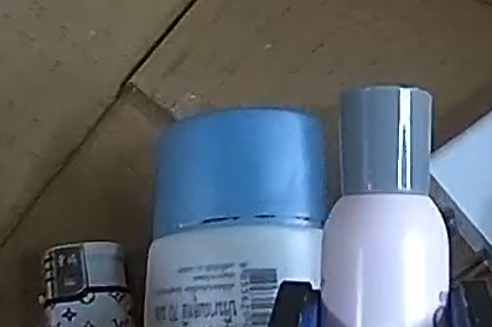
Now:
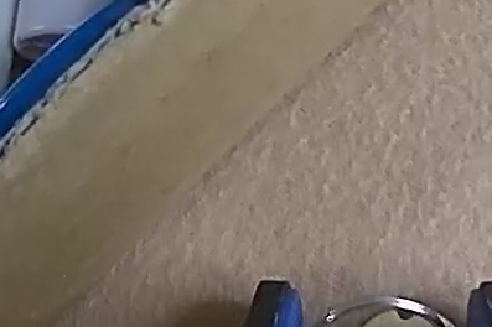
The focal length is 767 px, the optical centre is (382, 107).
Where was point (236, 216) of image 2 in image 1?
out of view
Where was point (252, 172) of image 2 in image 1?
out of view
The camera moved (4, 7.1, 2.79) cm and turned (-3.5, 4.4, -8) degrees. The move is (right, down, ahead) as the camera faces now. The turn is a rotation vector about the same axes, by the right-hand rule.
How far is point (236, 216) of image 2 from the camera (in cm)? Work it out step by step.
In image 1: out of view, so can't triangulate
Estimated depth ≈ 13.8 cm
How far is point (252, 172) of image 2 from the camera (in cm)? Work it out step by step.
In image 1: out of view, so can't triangulate
Estimated depth ≈ 14.1 cm
